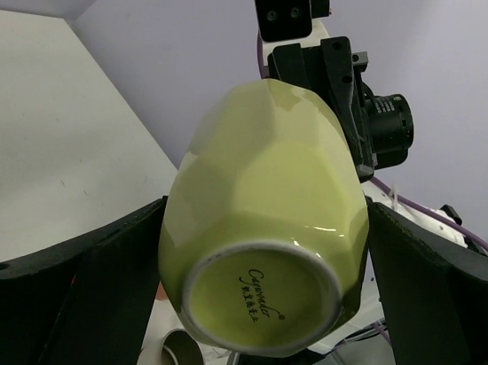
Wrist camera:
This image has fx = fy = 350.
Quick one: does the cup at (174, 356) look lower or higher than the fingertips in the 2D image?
Lower

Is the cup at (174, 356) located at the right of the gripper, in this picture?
No

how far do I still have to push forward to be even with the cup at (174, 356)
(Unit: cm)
1 centimeter

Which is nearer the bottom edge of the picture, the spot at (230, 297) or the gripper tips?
The spot at (230, 297)

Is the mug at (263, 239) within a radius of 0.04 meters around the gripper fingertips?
No

